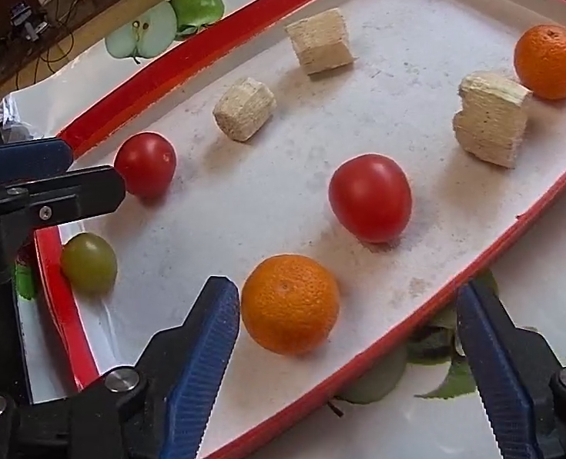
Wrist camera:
Input: Determine whether point (469, 451) is positioned farther from the camera than point (55, 28). Answer yes or no.
Output: no
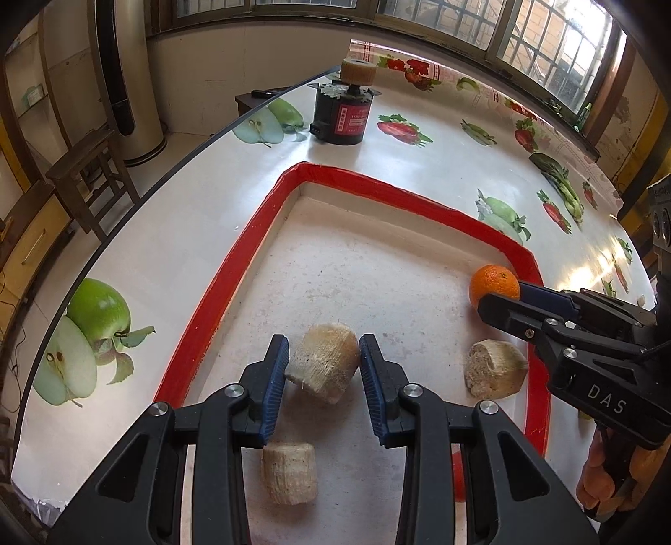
Input: Determine whether point (201, 421) is positioned farther from the camera than point (169, 189). Answer yes or no.
Output: no
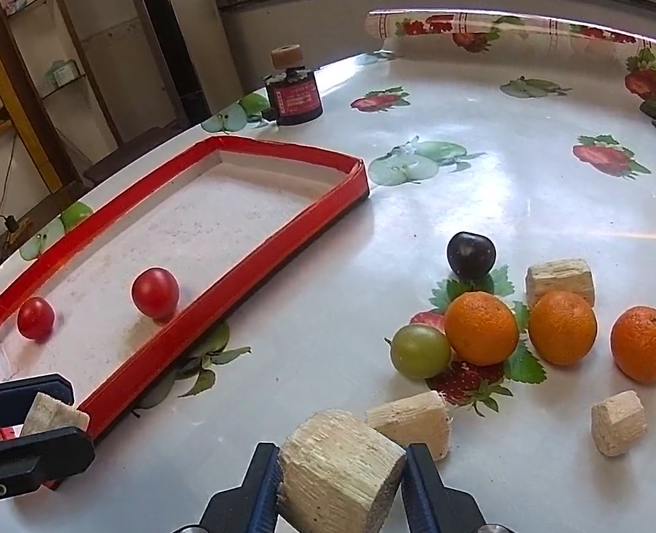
Input: Determine whether point (232, 286) is positioned farther from the camera than point (470, 144). Answer yes or no.
Output: no
